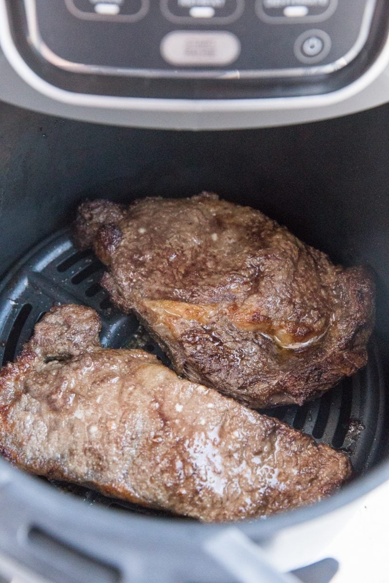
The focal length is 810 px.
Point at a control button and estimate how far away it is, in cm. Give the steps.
Pixel: (200, 47)
Endpoints: (161, 47), (239, 47)
Size in the image = 239 - 161 = 78 px
Physical size ~ 2.9 cm
Distance from the camera = focal length * physical size / size in the image = 810 * 2.9 / 78 = 30.1 cm
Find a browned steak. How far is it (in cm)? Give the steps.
Pixel: (232, 295)
Endpoints: (78, 216), (365, 363)
Size in the image = sqrt((365 - 78)**2 + (363 - 216)**2) = 322 px
Physical size ~ 17.8 cm
Distance from the camera = focal length * physical size / size in the image = 810 * 17.8 / 322 = 44.8 cm
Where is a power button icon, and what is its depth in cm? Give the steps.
Pixel: (312, 46)
Endpoints: (295, 55), (329, 37)
Size in the image = sqrt((329 - 295)**2 + (55 - 37)**2) = 38 px
Physical size ~ 1.4 cm
Distance from the camera = focal length * physical size / size in the image = 810 * 1.4 / 38 = 29.8 cm
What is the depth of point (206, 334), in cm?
43.3
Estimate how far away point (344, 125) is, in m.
0.422
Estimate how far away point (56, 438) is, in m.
0.389
